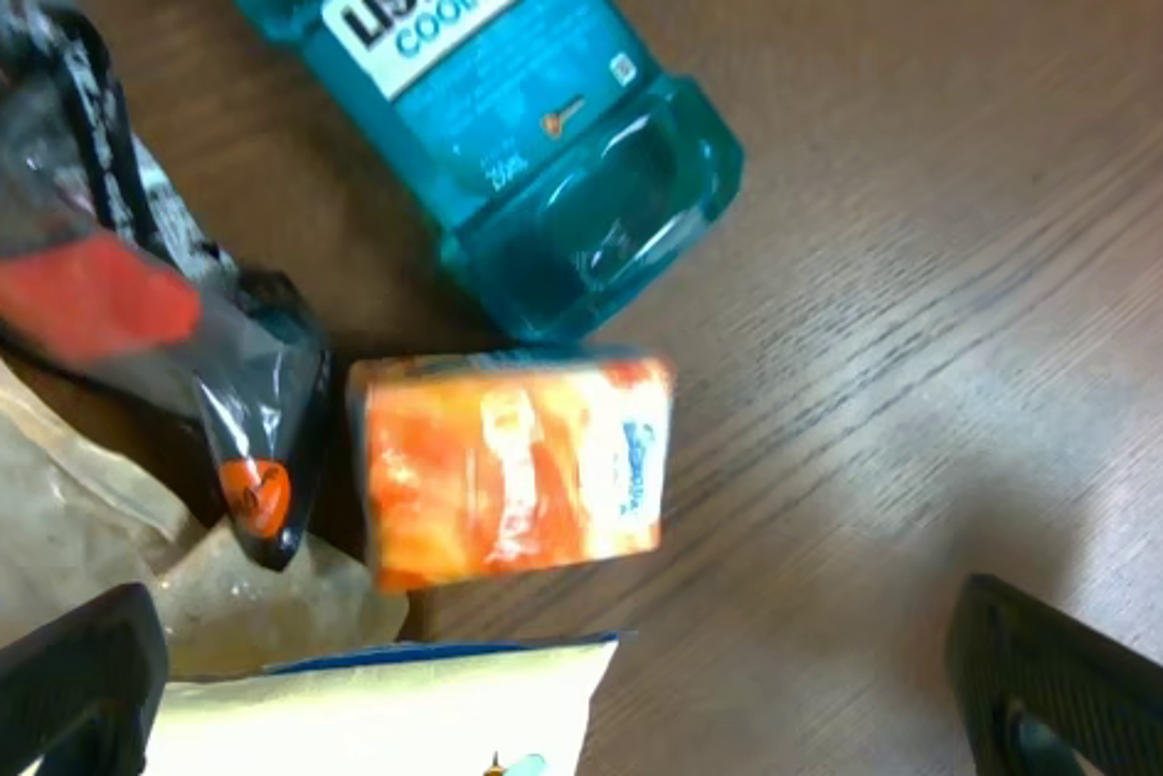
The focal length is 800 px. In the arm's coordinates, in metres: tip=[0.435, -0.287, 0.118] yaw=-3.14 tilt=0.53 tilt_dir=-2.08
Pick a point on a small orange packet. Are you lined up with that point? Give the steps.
Small orange packet: pixel (513, 439)
Spot straight below the gripper: (444, 484)
Error right in the image ≈ 0.017 m
Error up in the image ≈ 0.010 m
Image right, in the arm's axes = (cos(yaw), sin(yaw)) = (cos(-3.14), sin(-3.14)) = (-1.000, -0.002)
Image up, in the arm's axes = (-sin(yaw), cos(yaw)) = (0.002, -1.000)
Move = error right × image right + error up × image up = 0.017 × (-1.000, -0.002) + 0.010 × (0.002, -1.000) = (-0.017, -0.010) m
New position = tip + move = (0.435, -0.287) + (-0.017, -0.010) = (0.418, -0.297) m
Length of the move = √((-0.017)² + (-0.010)²) = 0.01972 m
Lined up (within 0.02 m)? 0.01972 < 0.02, so yes
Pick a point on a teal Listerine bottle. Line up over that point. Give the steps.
Teal Listerine bottle: pixel (563, 151)
Spot straight below the gripper: (444, 484)
Error right in the image ≈ 0.026 m
Error up in the image ≈ 0.078 m
Image right, in the arm's axes = (cos(yaw), sin(yaw)) = (cos(-3.14), sin(-3.14)) = (-1.000, -0.002)
Image up, in the arm's axes = (-sin(yaw), cos(yaw)) = (0.002, -1.000)
Move = error right × image right + error up × image up = 0.026 × (-1.000, -0.002) + 0.078 × (0.002, -1.000) = (-0.026, -0.078) m
New position = tip + move = (0.435, -0.287) + (-0.026, -0.078) = (0.409, -0.365) m
Length of the move = √((-0.026)² + (-0.078)²) = 0.082 m
Already lined up (within 0.02 m)? 0.082 ≥ 0.02, so no
